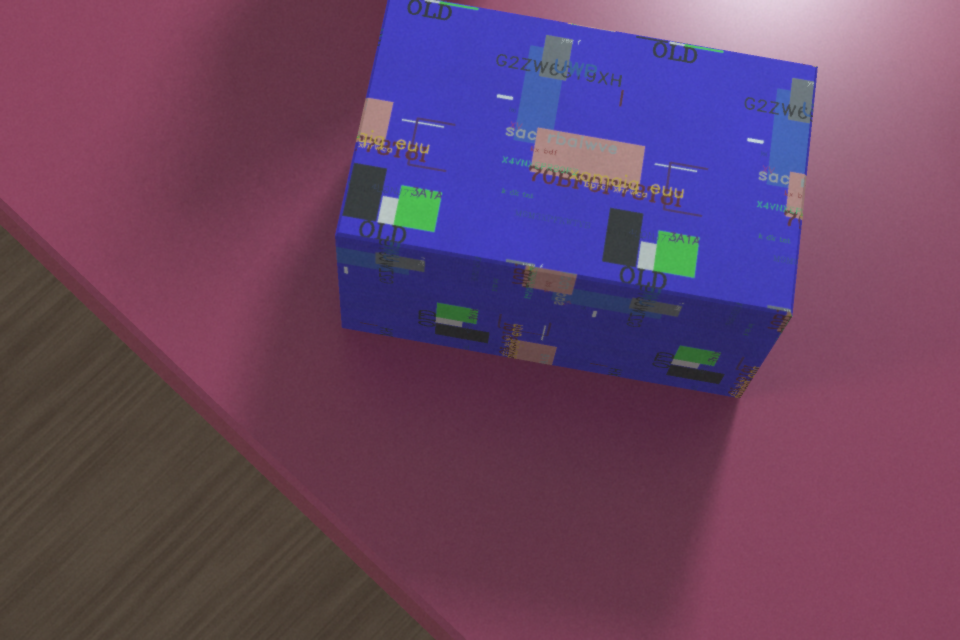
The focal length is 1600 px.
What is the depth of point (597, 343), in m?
0.46
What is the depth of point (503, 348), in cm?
47.3
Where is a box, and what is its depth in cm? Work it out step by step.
Location: (575, 196)
Edges: (352, 158), (800, 236)
Size in the image = sqrt((800 - 352)^2 + (236 - 158)^2) = 455 px
Physical size: about 12.1 cm
Distance from the camera = focal length * physical size / size in the image = 1600 * 12.1 / 455 = 42.5 cm
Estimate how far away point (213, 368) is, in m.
0.47
